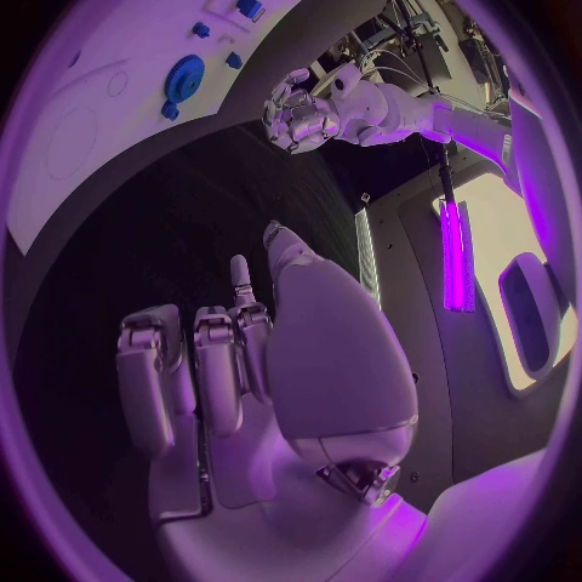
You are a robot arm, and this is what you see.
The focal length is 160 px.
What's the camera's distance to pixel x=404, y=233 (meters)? 1.835 m.
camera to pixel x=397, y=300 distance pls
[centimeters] 157.7 cm.
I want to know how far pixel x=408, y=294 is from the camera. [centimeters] 149.7 cm.
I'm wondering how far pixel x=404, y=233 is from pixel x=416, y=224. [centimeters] 19.9 cm.
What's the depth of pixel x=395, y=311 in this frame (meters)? 1.535 m.
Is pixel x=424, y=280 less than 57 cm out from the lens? Nope.
